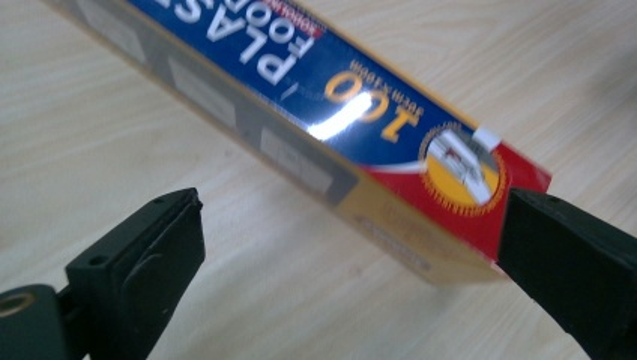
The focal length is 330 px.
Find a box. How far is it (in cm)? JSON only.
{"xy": [412, 170], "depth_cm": 12.1}
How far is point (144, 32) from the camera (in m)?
0.132
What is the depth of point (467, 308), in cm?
16.3
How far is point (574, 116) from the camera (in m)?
0.231
